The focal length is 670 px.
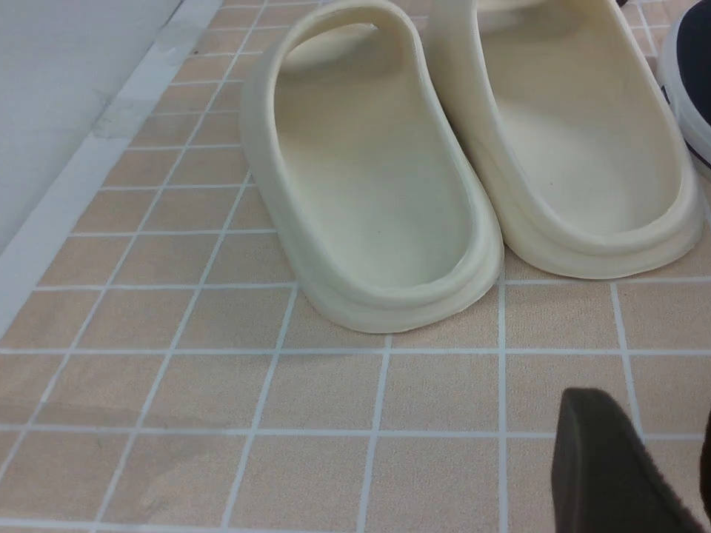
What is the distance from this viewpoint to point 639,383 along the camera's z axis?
0.25m

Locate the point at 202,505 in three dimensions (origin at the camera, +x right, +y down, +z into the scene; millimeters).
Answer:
(-57, 89, 253)

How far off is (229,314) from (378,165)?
114mm

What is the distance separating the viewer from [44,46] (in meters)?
0.63

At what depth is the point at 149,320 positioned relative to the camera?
33.1 cm

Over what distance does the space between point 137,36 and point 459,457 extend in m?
0.51

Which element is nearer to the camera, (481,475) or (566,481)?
(566,481)

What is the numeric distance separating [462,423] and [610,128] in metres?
0.19

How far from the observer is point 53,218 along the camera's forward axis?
41.0cm

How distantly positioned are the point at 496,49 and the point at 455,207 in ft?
0.46

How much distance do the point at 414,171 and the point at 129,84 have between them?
28.8 centimetres

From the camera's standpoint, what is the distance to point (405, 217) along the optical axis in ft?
1.10

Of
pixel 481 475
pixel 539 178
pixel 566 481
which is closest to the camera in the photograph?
pixel 566 481

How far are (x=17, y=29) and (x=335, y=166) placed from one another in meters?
0.47

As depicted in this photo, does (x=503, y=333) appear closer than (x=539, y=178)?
Yes

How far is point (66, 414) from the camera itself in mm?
297

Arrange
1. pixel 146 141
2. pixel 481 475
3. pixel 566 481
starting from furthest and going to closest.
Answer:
pixel 146 141
pixel 481 475
pixel 566 481

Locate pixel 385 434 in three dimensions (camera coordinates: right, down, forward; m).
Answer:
(0.012, 0.065, 0.260)

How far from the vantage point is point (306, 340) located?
30.2 centimetres

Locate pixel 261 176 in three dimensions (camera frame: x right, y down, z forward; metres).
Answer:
(-0.045, -0.044, 0.329)

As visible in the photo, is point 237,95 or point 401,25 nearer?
point 401,25

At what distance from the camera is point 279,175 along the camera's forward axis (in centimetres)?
31.0

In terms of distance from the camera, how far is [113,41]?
24.04 inches
